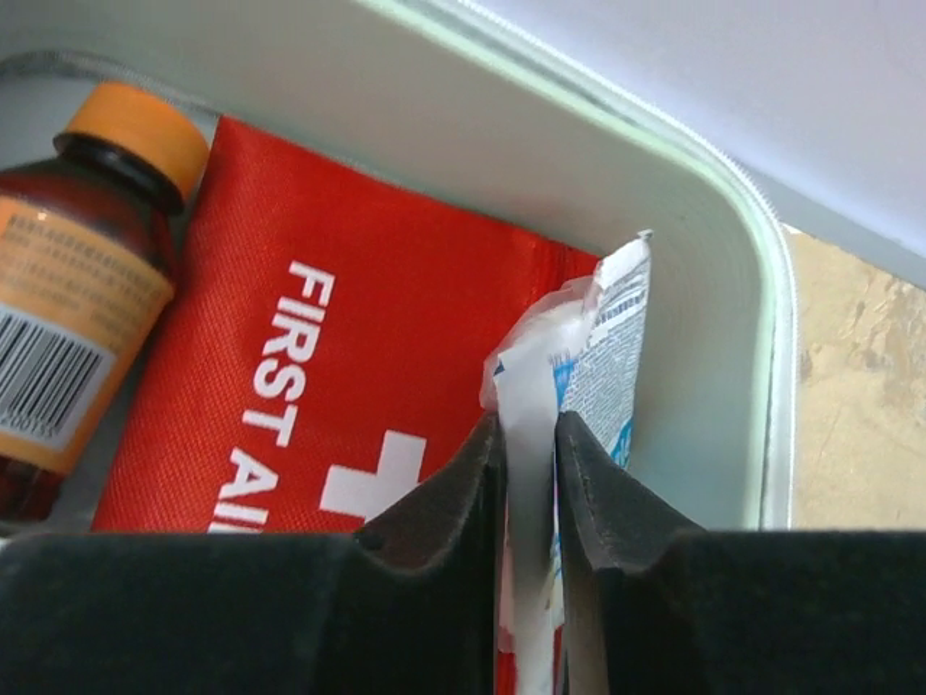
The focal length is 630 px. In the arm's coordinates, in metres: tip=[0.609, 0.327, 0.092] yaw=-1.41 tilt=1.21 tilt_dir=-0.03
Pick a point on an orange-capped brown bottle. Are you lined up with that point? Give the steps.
Orange-capped brown bottle: at (42, 278)
Where the gripper would land if lowered straight down: (472, 442)
Offset right in the picture ≈ -0.103 m
Offset up in the picture ≈ 0.024 m
Picture right, in the arm's axes = (cos(yaw), sin(yaw)) = (cos(-1.41), sin(-1.41)) = (0.160, -0.987)
Picture up, in the arm's axes = (-sin(yaw), cos(yaw)) = (0.987, 0.160)
Move = offset right × picture right + offset up × picture up = -0.103 × (0.160, -0.987) + 0.024 × (0.987, 0.160) = (0.007, 0.106) m
New position = tip + move = (0.609, 0.327) + (0.007, 0.106) = (0.616, 0.433) m
Length of the move = √(0.007² + 0.106²) = 0.106 m
Lined up (within 0.02 m)? 0.106 ≥ 0.02, so no
